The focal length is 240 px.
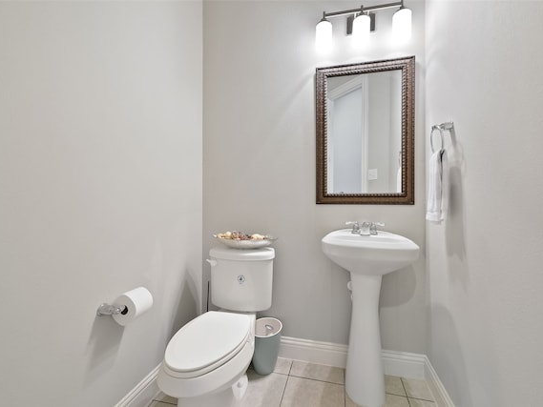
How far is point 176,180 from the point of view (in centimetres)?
151

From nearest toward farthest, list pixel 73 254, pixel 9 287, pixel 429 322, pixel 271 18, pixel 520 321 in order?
pixel 520 321 → pixel 9 287 → pixel 73 254 → pixel 429 322 → pixel 271 18

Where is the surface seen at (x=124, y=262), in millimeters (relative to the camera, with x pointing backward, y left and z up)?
(-1157, 676, -274)

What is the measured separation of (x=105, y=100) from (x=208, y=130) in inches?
29.5

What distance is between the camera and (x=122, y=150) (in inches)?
45.0

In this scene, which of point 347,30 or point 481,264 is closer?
point 481,264

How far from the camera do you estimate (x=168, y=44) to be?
1423 mm

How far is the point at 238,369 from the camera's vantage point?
986 millimetres

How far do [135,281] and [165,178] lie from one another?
564mm

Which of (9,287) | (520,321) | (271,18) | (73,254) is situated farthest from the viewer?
(271,18)

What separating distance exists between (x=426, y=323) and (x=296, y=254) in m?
0.86

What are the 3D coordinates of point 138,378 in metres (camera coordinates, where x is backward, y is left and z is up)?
(-1.24, 0.66, -0.87)

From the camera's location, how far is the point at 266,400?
125 centimetres

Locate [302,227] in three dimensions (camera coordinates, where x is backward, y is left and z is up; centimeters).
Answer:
(-157, -21, -16)

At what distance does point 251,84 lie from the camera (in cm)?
167

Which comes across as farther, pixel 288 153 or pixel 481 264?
pixel 288 153

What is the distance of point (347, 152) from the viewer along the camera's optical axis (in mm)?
1499

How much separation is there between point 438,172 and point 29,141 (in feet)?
5.04

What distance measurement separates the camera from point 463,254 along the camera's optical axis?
37.1 inches

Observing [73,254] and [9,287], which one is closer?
[9,287]

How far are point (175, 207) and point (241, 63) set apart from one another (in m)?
1.09

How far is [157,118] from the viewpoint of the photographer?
1357 mm

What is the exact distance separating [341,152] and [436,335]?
1143 mm
